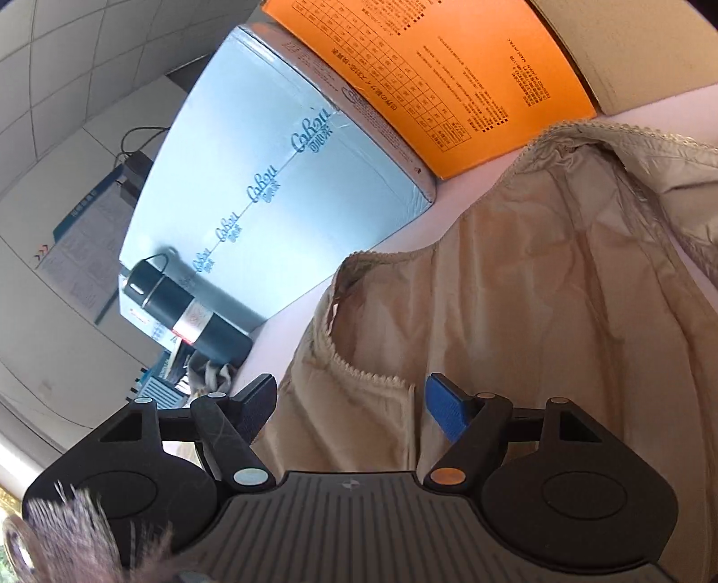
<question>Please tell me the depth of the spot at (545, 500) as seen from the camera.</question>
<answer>4.6 cm</answer>
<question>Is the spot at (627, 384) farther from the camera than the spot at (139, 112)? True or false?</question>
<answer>False</answer>
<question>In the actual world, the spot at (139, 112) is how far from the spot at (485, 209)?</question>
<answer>348.1 cm</answer>
